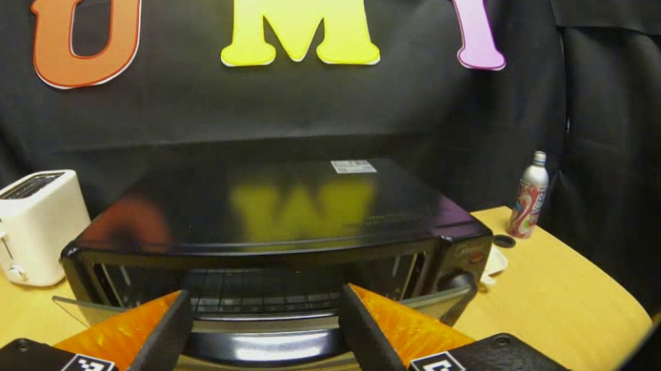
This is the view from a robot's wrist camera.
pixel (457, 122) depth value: 66 cm
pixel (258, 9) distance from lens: 48 cm
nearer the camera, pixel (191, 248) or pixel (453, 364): pixel (453, 364)
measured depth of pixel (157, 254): 16 cm
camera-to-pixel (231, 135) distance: 53 cm
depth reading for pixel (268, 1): 48 cm
